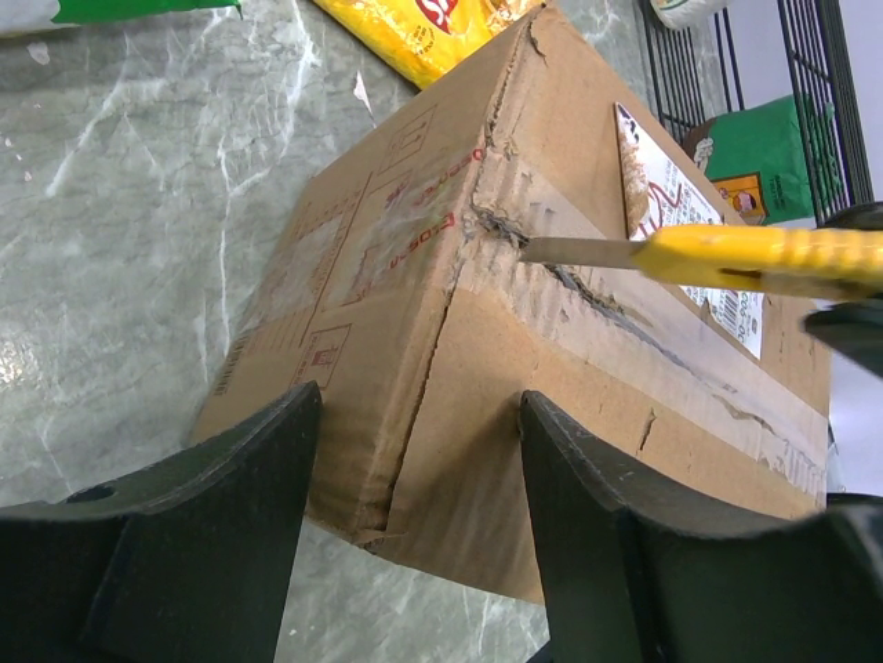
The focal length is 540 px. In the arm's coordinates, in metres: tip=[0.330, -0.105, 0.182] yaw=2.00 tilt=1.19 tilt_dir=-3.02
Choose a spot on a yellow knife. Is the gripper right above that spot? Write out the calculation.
Yellow knife: at (825, 263)
Where the gripper would land: (418, 399)
Gap right in the image ≈ 0.027 m
Gap up in the image ≈ 0.020 m
Image right, in the arm's axes = (cos(yaw), sin(yaw)) = (cos(2.00), sin(2.00)) = (-0.416, 0.909)
Image up, in the arm's axes = (-sin(yaw), cos(yaw)) = (-0.909, -0.416)
Move = gap right * image right + gap up * image up = 0.027 * (-0.416, 0.909) + 0.020 * (-0.909, -0.416) = (-0.029, 0.016) m
Goal = tip + move = (0.330, -0.105) + (-0.029, 0.016) = (0.301, -0.089) m
Distance to move = sqrt((-0.029)^2 + 0.016^2) = 0.033 m
Lined up (within 0.02 m)? 0.033 >= 0.02, so no
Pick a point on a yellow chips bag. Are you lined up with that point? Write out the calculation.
Yellow chips bag: at (421, 37)
Where the gripper would land: (418, 399)
Gap right in the image ≈ 0.087 m
Gap up in the image ≈ 0.253 m
Image right, in the arm's axes = (cos(yaw), sin(yaw)) = (cos(2.00), sin(2.00)) = (-0.416, 0.909)
Image up, in the arm's axes = (-sin(yaw), cos(yaw)) = (-0.909, -0.416)
Move = gap right * image right + gap up * image up = 0.087 * (-0.416, 0.909) + 0.253 * (-0.909, -0.416) = (-0.266, -0.026) m
Goal = tip + move = (0.330, -0.105) + (-0.266, -0.026) = (0.064, -0.131) m
Distance to move = sqrt((-0.266)^2 + (-0.026)^2) = 0.267 m
Lined up (within 0.02 m)? 0.267 >= 0.02, so no
